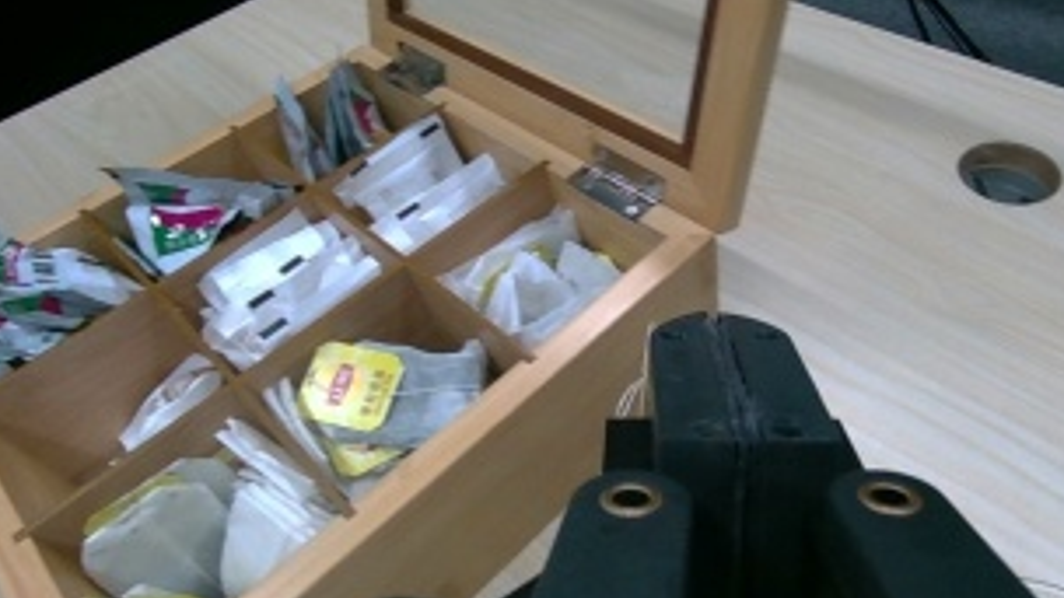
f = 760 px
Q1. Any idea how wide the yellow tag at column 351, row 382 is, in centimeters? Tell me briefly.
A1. Close to 3.2 cm.

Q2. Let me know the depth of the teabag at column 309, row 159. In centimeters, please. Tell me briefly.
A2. Roughly 32.0 cm.

